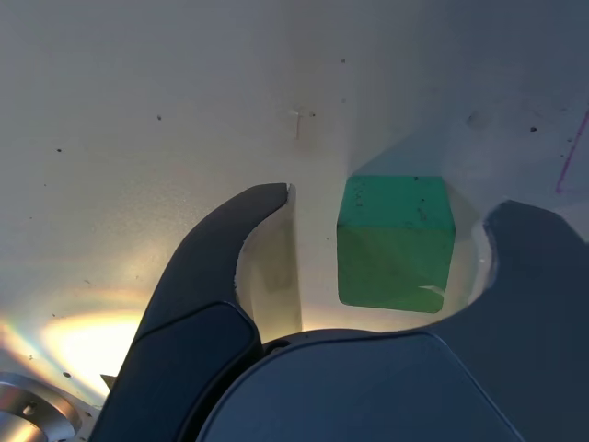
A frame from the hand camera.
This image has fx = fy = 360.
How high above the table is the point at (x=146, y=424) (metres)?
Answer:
0.121
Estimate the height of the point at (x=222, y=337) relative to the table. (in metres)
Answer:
0.104
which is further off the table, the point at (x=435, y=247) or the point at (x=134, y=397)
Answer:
point at (x=134, y=397)
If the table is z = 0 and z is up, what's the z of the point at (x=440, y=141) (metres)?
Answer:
0.000
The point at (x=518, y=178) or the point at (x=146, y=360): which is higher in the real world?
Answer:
point at (x=146, y=360)
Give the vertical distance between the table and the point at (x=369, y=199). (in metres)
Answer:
0.025
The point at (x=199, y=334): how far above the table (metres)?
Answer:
0.104
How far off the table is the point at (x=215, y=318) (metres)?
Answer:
0.100
